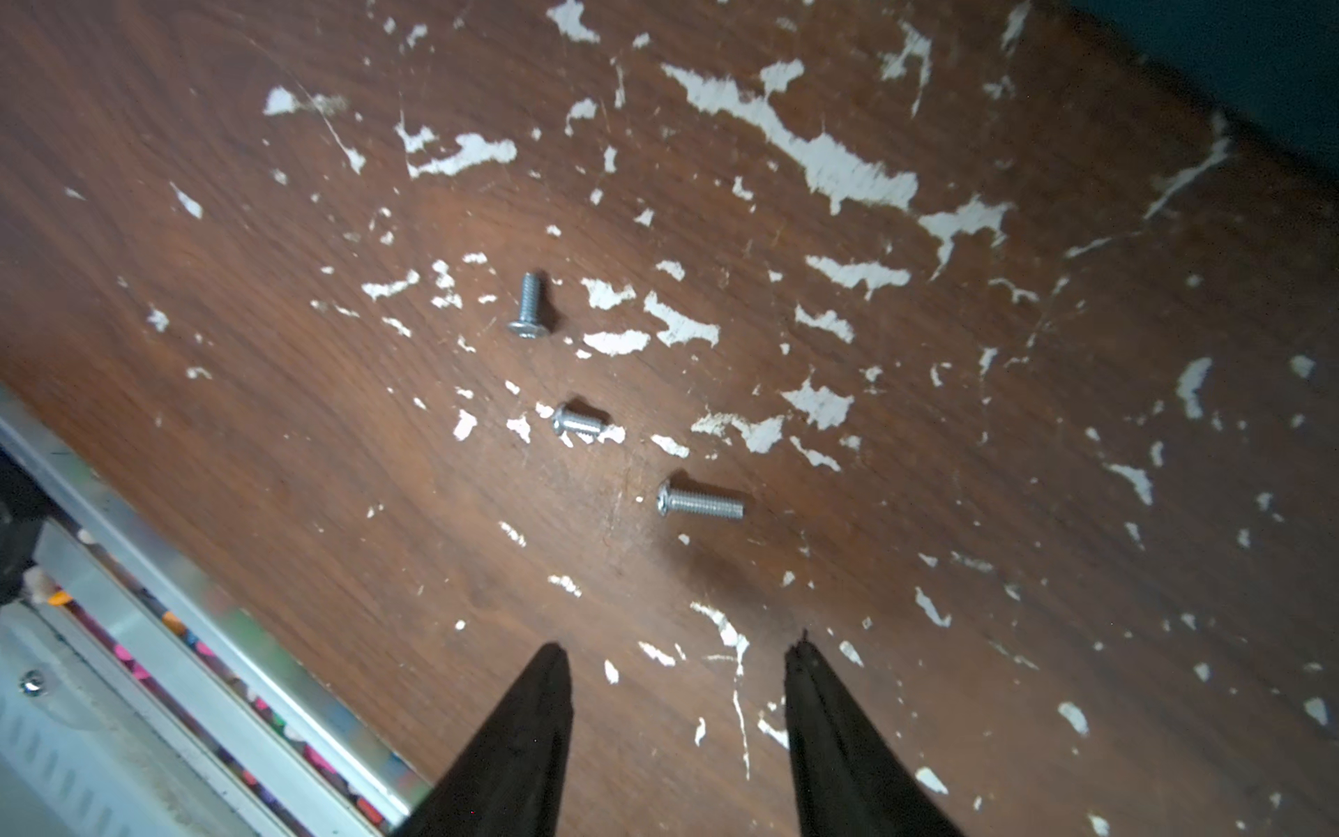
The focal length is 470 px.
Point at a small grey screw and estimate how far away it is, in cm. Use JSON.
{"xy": [671, 501], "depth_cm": 12.6}
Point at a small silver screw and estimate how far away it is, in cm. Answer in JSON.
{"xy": [569, 420], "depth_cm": 13.0}
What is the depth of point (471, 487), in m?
0.145
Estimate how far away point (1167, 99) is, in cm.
9.9
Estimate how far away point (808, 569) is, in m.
0.126
